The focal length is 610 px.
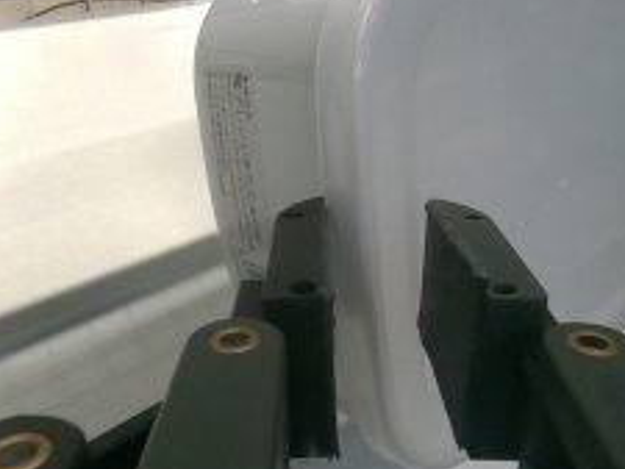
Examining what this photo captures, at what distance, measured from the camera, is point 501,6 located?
0.123 meters

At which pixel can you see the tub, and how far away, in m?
[498, 112], 0.133 m

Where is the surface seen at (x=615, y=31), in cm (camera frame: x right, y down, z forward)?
(7.6, -5.1, 15.1)

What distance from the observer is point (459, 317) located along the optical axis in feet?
0.277

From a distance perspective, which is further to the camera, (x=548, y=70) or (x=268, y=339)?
(x=548, y=70)

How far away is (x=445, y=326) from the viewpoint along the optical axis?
0.294ft

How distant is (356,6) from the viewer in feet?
0.344

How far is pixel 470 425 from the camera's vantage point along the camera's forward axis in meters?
0.082

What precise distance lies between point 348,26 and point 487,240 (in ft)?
0.144

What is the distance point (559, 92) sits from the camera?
147mm

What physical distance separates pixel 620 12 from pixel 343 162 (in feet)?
0.303

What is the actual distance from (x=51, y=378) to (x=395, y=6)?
0.313 m

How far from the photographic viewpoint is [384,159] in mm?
109

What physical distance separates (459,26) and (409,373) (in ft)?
0.228

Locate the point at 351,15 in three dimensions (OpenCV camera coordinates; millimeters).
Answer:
(7, -38, 105)

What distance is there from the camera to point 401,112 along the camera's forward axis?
0.109m

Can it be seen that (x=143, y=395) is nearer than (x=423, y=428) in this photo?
No

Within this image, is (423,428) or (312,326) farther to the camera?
(423,428)
